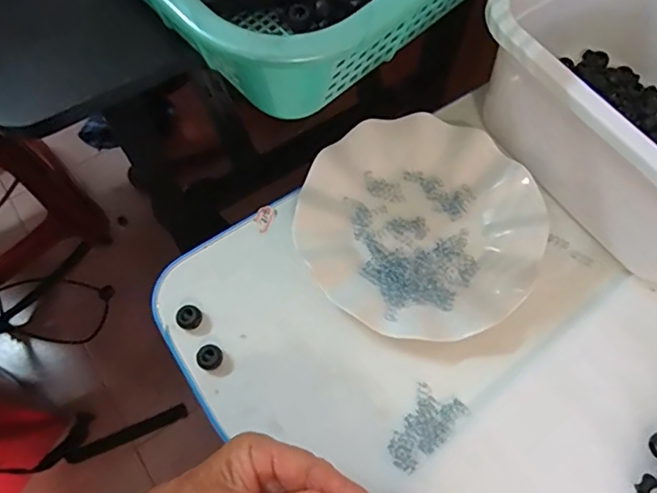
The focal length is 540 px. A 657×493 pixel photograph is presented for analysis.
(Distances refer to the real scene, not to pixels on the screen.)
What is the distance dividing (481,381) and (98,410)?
83.1cm

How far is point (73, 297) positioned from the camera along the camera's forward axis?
3.407 feet

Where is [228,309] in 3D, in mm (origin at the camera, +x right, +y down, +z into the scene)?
(-74, 47, 398)

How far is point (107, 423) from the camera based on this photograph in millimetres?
976

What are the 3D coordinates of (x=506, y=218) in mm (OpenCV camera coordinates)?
(139, -22, 420)

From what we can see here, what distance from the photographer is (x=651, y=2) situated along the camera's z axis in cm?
43.8

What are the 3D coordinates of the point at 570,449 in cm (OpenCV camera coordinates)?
(16.3, 13.7, 36.0)

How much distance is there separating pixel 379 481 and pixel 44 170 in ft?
2.602

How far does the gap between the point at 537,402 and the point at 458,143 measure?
20.9cm

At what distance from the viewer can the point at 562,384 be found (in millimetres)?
382

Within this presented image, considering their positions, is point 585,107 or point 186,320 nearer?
point 585,107

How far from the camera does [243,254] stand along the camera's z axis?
0.416 metres

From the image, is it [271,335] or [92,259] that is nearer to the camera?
[271,335]

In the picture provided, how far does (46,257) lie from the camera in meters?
1.035

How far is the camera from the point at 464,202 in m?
0.431

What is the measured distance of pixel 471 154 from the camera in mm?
438

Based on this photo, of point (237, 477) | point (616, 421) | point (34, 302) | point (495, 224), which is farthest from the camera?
point (34, 302)

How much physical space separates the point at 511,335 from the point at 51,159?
79.8 cm

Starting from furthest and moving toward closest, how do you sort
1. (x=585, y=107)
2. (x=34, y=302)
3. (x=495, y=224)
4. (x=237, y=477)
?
(x=34, y=302) > (x=495, y=224) > (x=585, y=107) > (x=237, y=477)

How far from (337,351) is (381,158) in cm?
16.2

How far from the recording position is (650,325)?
1.297ft

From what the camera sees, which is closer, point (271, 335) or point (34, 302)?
point (271, 335)

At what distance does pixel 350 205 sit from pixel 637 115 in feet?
0.852
